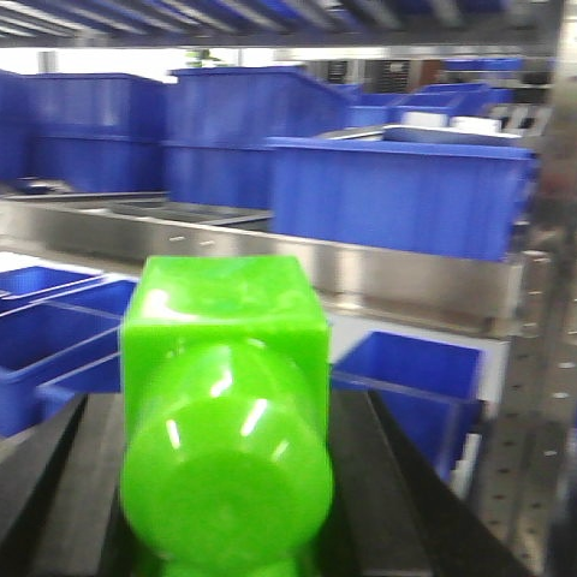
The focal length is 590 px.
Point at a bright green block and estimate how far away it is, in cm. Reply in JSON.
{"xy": [225, 349], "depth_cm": 9.0}
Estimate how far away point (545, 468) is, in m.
0.920
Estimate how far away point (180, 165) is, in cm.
136.5
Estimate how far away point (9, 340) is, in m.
1.826
